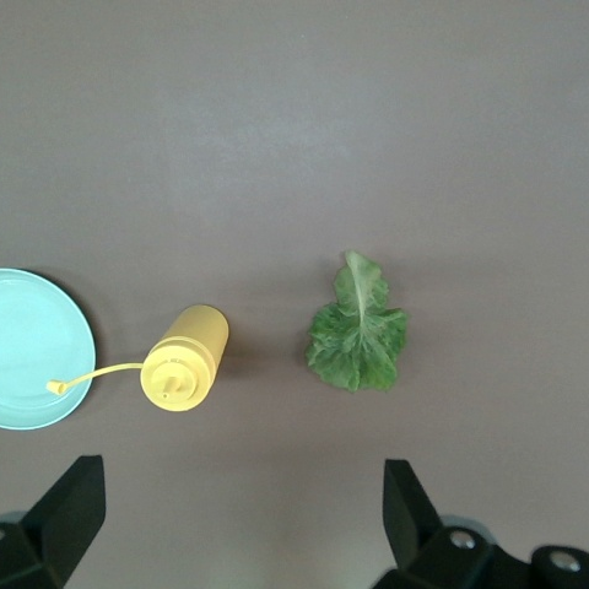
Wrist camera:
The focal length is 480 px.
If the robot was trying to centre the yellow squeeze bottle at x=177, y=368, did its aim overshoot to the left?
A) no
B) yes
A) no
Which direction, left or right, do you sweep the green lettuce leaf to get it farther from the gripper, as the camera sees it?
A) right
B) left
A) right
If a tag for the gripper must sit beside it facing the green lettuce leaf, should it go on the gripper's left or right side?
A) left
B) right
B) right
